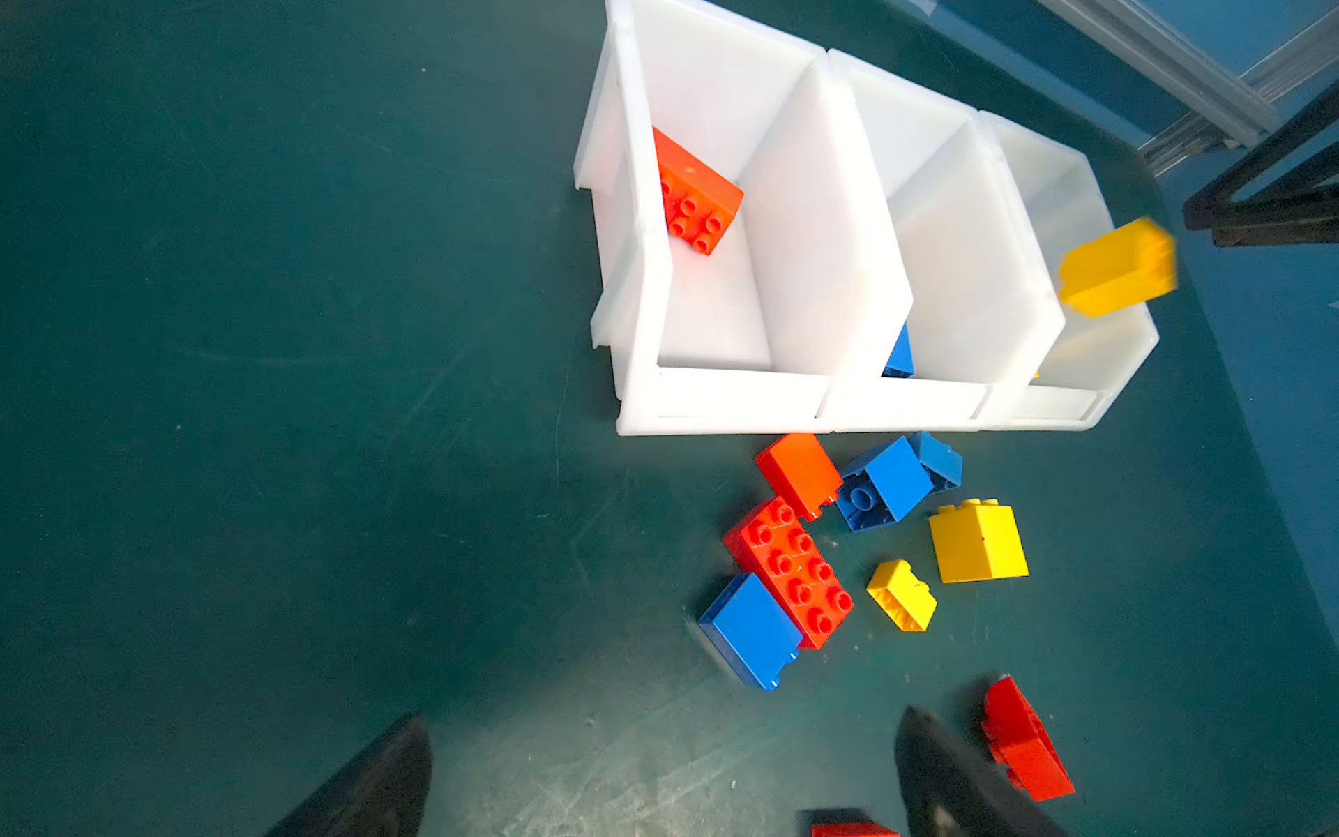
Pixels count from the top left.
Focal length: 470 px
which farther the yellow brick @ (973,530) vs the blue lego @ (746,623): The yellow brick.
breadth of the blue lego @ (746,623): 0.033 m.
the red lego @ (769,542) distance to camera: 0.215 m.
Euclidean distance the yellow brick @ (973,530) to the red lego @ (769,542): 0.138 m.
